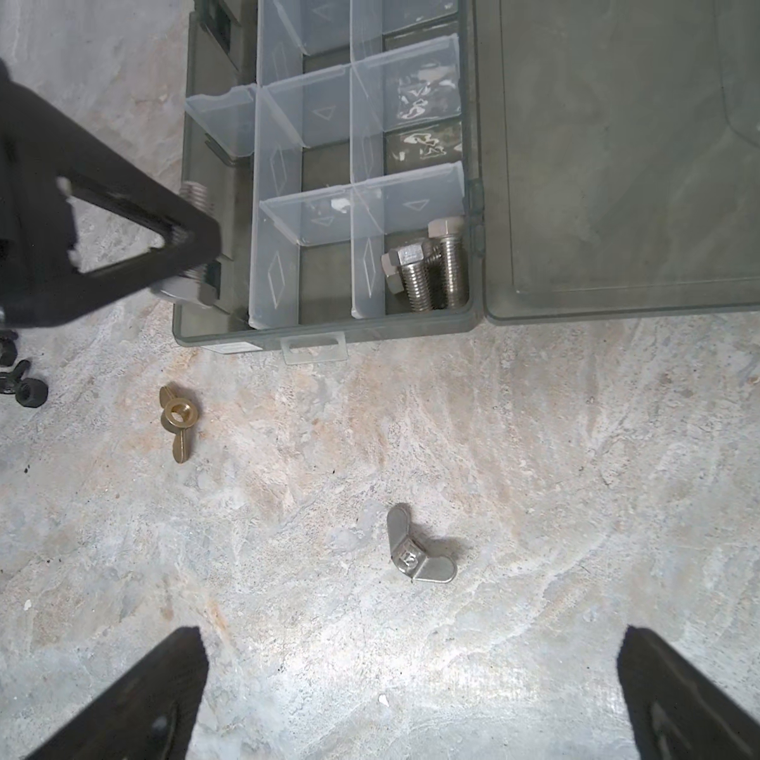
### Would you say the smoky-grey organizer box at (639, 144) is less than 12 cm from the gripper's fingertips?
(A) No (B) Yes
(A)

